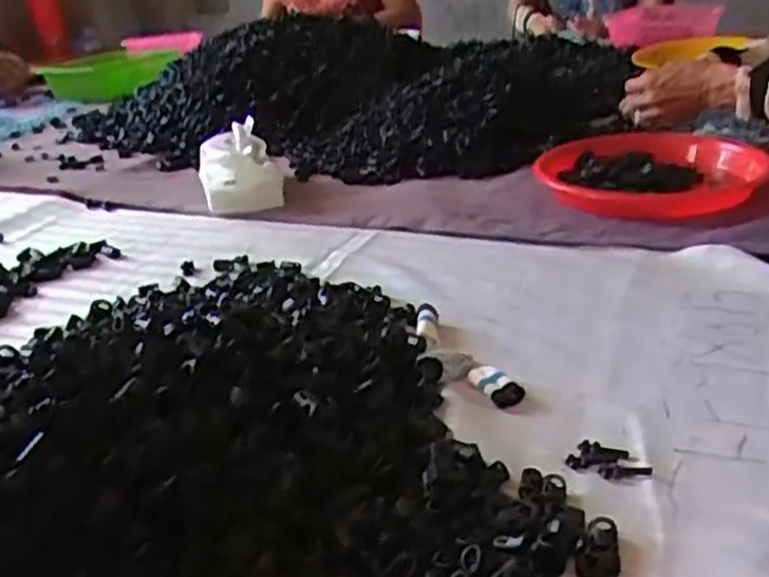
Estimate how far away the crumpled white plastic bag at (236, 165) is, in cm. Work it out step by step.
Endpoints: (247, 115), (247, 212)
Real span ≈ 11.5 cm
Span in pixels = 212 - 115 = 97 px
Focal length ≈ 770 px
Distance = focal length × real span / span in pixels = 770 × 11.5 / 97 = 91.3 cm
